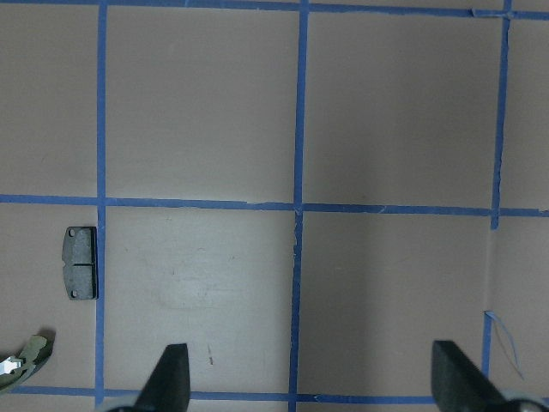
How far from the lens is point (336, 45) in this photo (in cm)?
47.7

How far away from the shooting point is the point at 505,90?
0.481 meters

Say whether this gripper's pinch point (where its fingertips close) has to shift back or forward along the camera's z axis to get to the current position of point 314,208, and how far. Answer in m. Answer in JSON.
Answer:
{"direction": "forward", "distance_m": 0.327}

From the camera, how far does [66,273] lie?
0.484 meters

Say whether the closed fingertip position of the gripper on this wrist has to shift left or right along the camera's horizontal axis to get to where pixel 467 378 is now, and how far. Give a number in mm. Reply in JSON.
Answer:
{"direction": "right", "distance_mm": 44}

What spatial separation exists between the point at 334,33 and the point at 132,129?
0.268m

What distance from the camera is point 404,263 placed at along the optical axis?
492 millimetres

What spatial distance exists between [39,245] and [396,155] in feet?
1.474

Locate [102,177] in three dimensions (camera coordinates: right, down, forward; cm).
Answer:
(-21.1, -3.7, 48.2)

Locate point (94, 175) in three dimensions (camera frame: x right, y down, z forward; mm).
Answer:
(-221, -39, 482)

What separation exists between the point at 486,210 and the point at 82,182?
0.495 m

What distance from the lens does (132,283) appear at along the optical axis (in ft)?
1.606

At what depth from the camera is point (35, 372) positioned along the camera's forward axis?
0.493 metres

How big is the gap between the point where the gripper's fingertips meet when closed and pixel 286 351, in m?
0.357

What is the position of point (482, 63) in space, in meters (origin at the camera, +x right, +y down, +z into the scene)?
(0.248, -0.175, 0.479)

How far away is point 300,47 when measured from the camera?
18.75 inches

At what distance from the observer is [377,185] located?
486 millimetres

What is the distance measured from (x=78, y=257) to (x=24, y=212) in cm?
8.6

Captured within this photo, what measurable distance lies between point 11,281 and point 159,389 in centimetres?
47.6

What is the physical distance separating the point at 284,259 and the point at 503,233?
27.3 centimetres

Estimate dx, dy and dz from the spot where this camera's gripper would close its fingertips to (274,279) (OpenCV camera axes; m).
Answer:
(-0.015, 0.031, 0.331)

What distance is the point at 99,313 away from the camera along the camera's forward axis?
0.491 m
